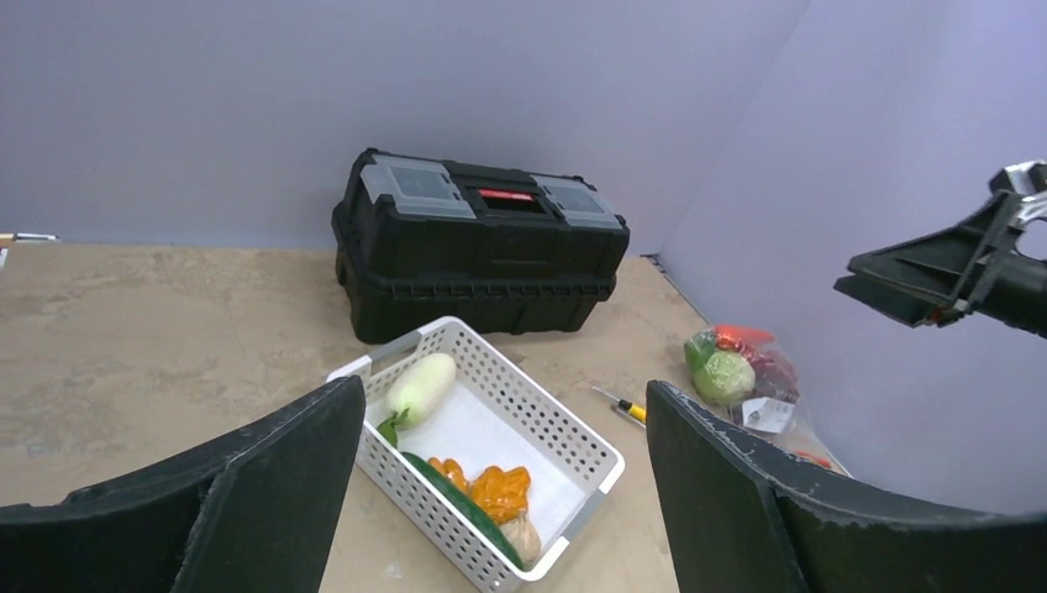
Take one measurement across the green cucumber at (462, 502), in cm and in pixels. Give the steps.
Actual size ≈ 15.2 cm
Edges: (411, 453), (520, 558)
Size in the image = √((520 − 411)² + (558 − 453)²) = 151 px
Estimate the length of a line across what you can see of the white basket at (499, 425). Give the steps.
Actual size ≈ 29.5 cm
Edges: (357, 359), (571, 539)
Size in the image = √((571 − 357)² + (539 − 359)²) = 280 px
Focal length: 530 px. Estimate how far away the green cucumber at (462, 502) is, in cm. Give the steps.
Distance from the camera = focal length × actual size ÷ size in the image = 530 × 15.2 ÷ 151 = 53.4 cm
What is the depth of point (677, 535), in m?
0.115
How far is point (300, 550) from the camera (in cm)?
10.5
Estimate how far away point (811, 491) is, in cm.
7.3
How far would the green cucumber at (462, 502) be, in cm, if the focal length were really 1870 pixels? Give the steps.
Distance from the camera = focal length × actual size ÷ size in the image = 1870 × 15.2 ÷ 151 = 188.2 cm
